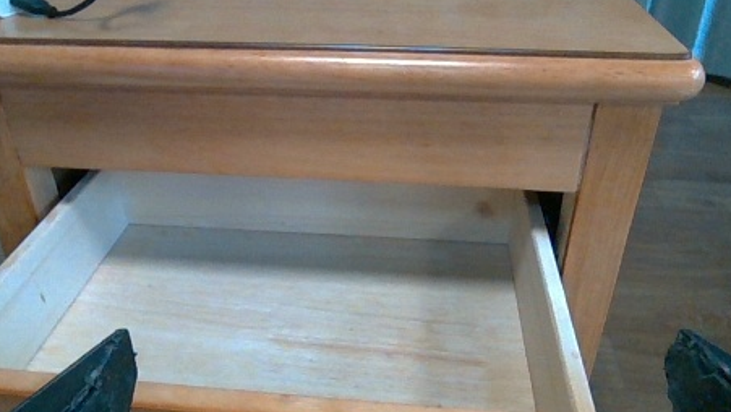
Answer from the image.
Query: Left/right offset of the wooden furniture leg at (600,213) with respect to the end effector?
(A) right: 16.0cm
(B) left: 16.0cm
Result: A
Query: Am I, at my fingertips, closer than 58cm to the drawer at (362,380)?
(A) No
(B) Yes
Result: B
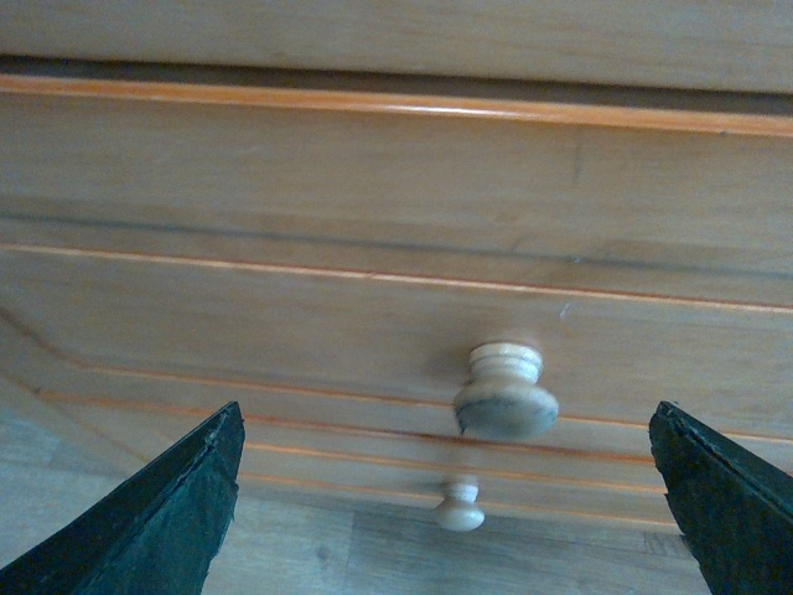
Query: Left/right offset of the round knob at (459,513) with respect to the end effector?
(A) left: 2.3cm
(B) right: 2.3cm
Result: B
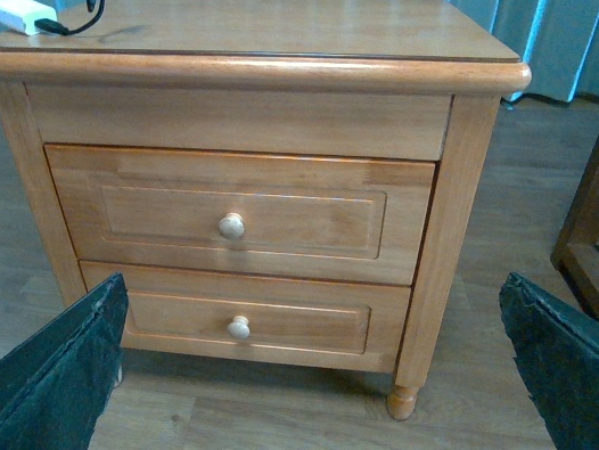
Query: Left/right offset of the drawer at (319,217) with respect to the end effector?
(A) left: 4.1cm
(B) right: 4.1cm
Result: B
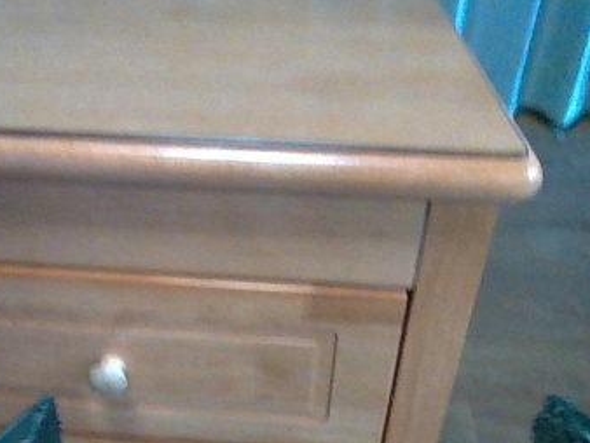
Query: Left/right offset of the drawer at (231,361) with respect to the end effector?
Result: left: 0.8cm
